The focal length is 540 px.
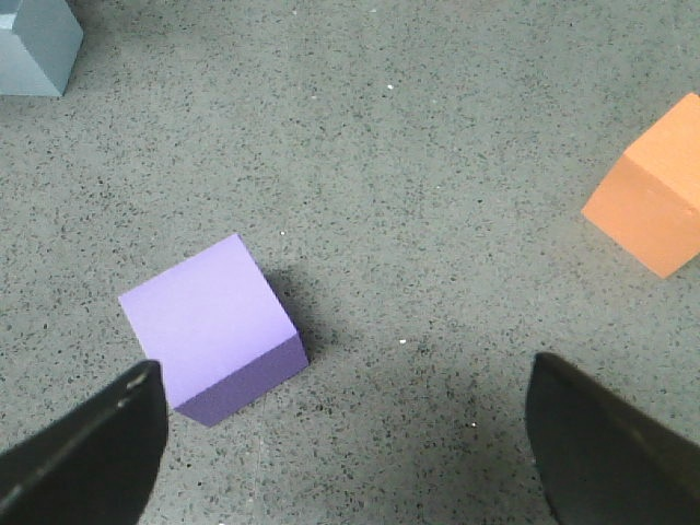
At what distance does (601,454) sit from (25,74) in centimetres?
39.7

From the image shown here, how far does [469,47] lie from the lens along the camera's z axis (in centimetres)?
38.6

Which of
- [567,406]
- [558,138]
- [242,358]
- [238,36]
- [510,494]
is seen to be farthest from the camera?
[238,36]

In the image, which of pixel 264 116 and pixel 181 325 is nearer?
pixel 181 325

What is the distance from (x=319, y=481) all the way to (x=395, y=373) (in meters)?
0.07

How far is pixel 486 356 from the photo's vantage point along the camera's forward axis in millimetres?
293

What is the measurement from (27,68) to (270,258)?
0.20 m

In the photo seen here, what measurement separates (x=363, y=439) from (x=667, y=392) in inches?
6.31

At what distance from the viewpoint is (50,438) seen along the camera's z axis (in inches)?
3.26

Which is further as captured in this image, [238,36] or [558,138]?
[238,36]

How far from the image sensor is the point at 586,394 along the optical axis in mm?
95

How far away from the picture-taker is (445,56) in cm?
38.4

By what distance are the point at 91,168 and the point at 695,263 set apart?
14.58 inches

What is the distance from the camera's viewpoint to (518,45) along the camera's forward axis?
0.39m

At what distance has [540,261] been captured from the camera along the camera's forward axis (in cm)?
31.5

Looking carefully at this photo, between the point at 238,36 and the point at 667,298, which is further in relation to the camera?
the point at 238,36

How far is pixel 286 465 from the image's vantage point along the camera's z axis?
27.1 cm

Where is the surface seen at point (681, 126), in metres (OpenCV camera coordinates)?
(0.173, -0.064, 0.280)

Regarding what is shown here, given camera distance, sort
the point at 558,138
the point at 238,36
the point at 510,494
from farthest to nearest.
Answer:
the point at 238,36, the point at 558,138, the point at 510,494

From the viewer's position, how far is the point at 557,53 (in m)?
0.38

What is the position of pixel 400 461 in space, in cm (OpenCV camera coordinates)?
(2.7, 10.6, 27.1)

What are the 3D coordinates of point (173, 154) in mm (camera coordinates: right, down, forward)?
(-113, -62, 352)

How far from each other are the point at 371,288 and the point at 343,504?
113mm
